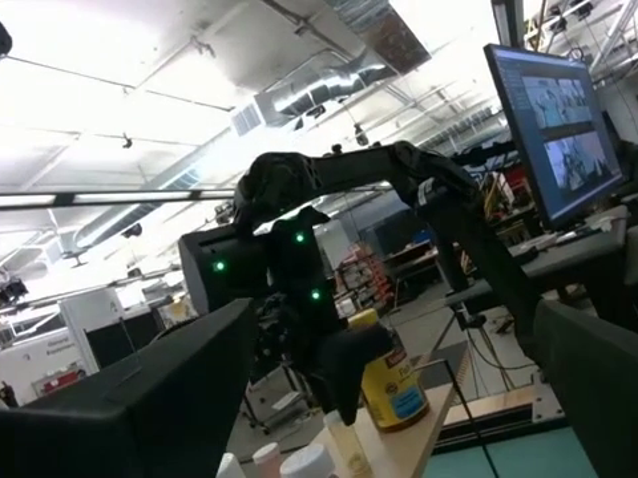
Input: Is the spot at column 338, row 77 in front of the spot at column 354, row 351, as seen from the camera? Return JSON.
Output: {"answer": false}
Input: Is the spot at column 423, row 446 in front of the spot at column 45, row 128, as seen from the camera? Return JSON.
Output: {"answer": true}
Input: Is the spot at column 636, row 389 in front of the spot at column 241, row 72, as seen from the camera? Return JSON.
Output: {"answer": true}
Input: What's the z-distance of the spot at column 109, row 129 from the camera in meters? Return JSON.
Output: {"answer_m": 3.03}
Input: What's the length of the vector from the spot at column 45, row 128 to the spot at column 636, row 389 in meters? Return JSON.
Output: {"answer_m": 3.29}
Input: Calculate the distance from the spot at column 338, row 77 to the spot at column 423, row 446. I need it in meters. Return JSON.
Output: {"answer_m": 2.93}
